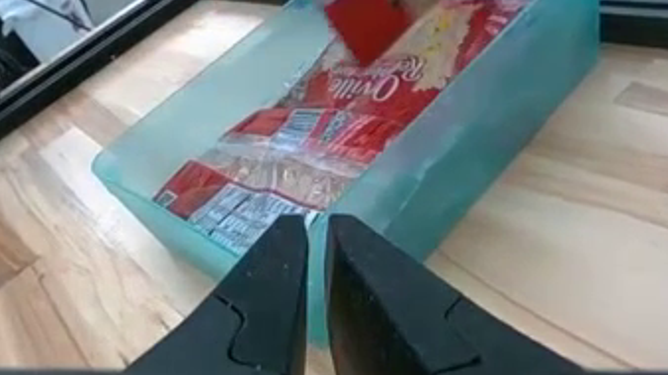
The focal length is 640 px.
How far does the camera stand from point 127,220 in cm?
44.2

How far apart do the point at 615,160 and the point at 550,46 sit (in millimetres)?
62

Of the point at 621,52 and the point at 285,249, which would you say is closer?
the point at 285,249

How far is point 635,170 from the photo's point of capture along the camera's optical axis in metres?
0.308

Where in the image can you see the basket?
(307,131)

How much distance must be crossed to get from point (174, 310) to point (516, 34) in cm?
22.7

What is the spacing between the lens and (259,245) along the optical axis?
90 mm

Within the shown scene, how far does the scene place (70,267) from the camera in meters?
0.427

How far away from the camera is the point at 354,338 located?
3.32 inches

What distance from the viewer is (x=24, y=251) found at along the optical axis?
467mm

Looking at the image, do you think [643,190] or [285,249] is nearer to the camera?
[285,249]

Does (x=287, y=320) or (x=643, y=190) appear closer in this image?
(x=287, y=320)

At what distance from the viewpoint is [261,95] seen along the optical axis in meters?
0.413

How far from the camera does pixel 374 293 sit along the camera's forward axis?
0.076 m

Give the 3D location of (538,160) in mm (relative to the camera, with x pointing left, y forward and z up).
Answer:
(-101, 335, 14)

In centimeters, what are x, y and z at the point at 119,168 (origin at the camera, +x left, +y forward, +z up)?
(12.7, 36.8, 1.1)

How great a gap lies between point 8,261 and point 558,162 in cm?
38.8

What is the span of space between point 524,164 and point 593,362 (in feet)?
0.375
